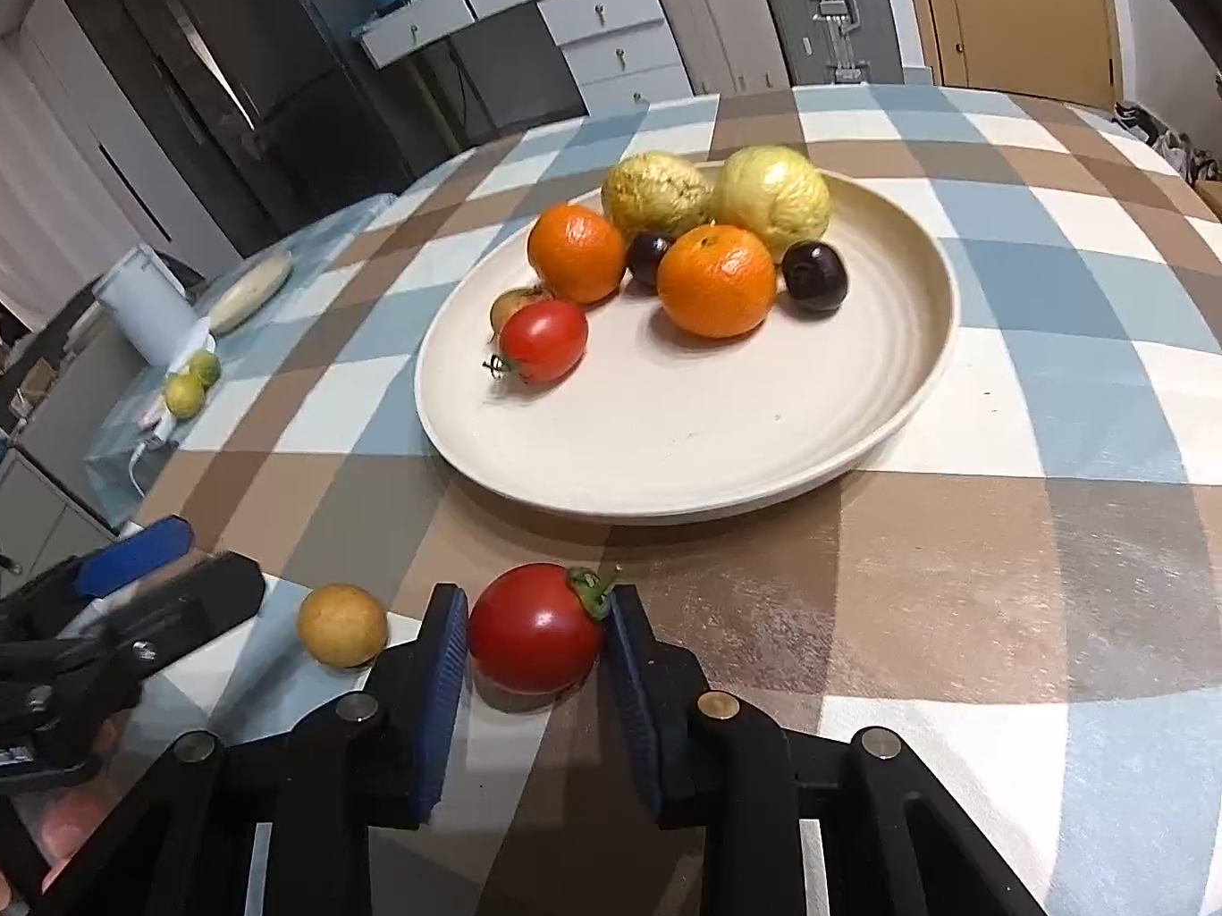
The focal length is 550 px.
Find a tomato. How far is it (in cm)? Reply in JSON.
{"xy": [535, 627], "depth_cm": 11.4}
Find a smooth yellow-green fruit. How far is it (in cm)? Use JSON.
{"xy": [773, 192], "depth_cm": 16.7}
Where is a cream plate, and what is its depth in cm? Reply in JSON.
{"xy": [669, 426], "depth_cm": 17.0}
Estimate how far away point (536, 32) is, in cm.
160.7
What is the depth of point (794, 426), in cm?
15.0
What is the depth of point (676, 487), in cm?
15.4
